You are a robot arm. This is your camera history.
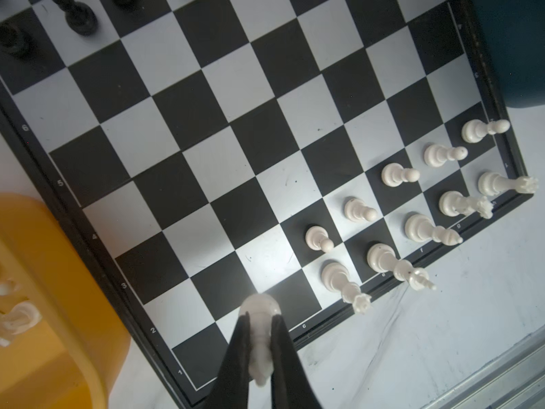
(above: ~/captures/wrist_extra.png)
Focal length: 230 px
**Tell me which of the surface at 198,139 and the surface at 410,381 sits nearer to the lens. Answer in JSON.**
{"result": "surface at 198,139"}

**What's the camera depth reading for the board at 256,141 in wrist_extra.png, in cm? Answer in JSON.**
{"result_cm": 15.5}

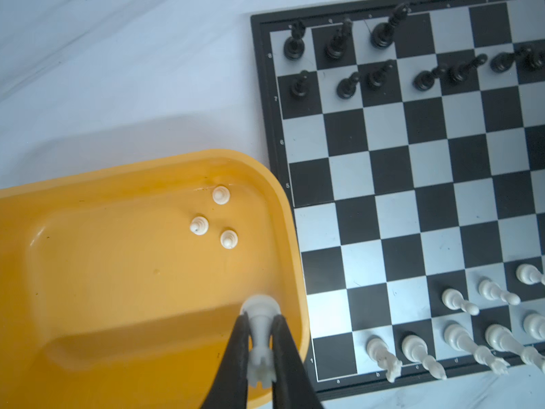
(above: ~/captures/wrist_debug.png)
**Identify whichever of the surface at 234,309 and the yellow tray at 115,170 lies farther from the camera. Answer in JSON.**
{"result": "surface at 234,309"}

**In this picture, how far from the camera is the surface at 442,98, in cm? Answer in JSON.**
{"result_cm": 20.9}

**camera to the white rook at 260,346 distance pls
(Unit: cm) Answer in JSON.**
{"result_cm": 8.6}

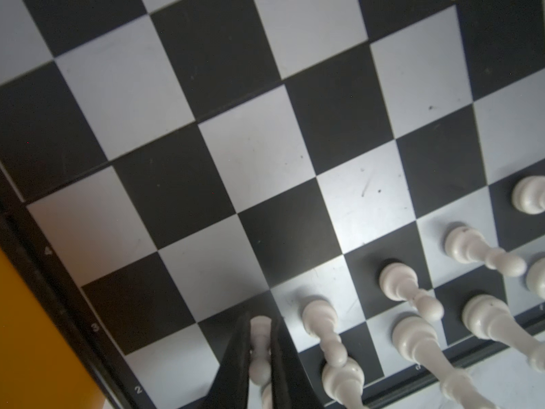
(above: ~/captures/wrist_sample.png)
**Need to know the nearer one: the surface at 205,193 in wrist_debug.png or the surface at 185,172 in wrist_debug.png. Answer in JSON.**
{"result": "surface at 185,172 in wrist_debug.png"}

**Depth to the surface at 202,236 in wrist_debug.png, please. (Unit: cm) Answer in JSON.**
{"result_cm": 21.1}

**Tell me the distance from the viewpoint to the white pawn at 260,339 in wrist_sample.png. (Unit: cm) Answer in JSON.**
{"result_cm": 8.9}

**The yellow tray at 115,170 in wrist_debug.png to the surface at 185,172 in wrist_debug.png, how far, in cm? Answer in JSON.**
{"result_cm": 4.6}

